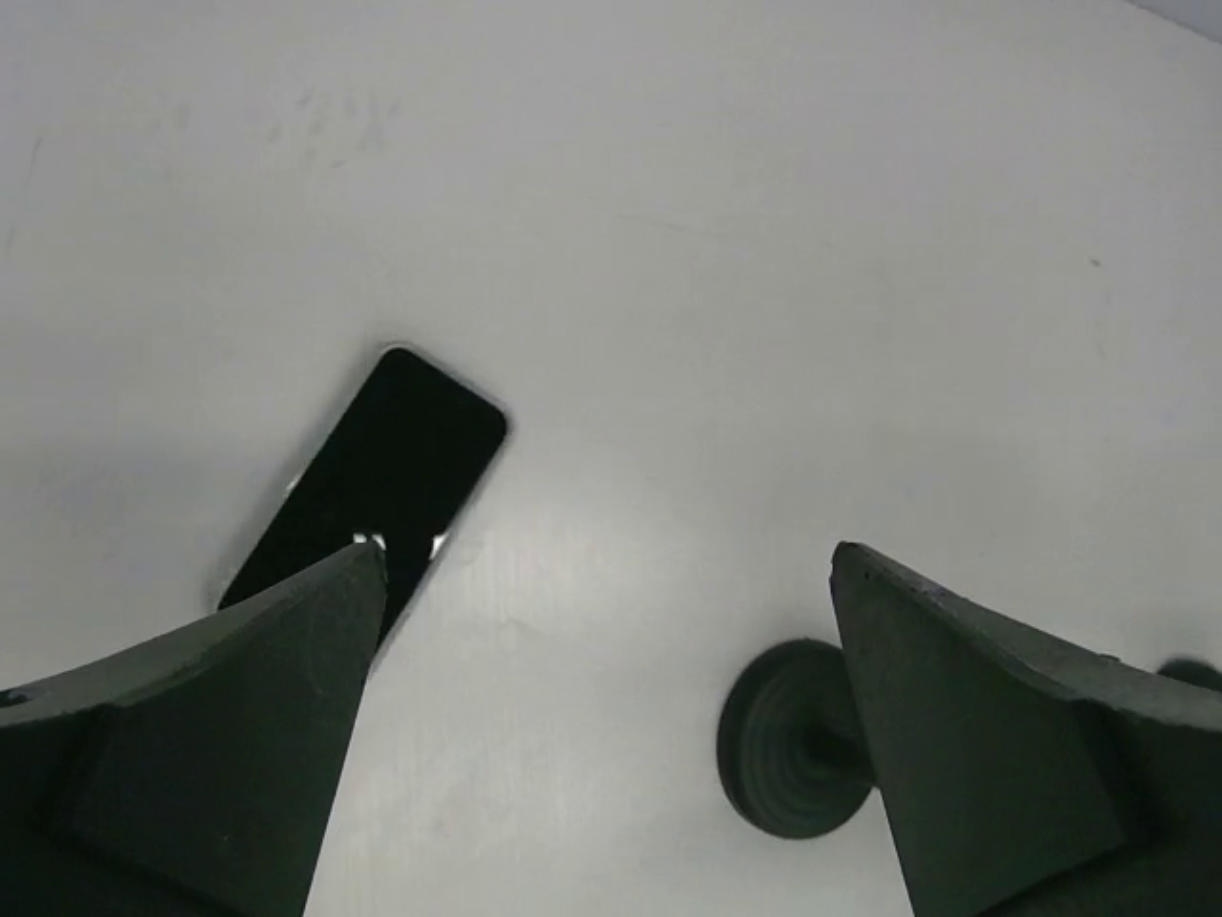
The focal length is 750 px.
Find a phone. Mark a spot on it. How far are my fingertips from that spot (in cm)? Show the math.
Where the fingertips would meet: at (606, 557), depth ≈ 14.9 cm
Phone: at (373, 488), depth ≈ 34.1 cm
Ahead = object depth − fingertip depth = 34.1 − 14.9 = 19.2 cm
Right of the fingertips ≈ -10.9 cm
Down from the fingertips ≈ -0.9 cm
Total distance = √(ahead² + right² + down²) = √(19.2² + (-10.9)² + (-0.9)²) = 22.1 cm
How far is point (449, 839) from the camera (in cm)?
35.4
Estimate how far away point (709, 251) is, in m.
0.430
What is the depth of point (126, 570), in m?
0.307
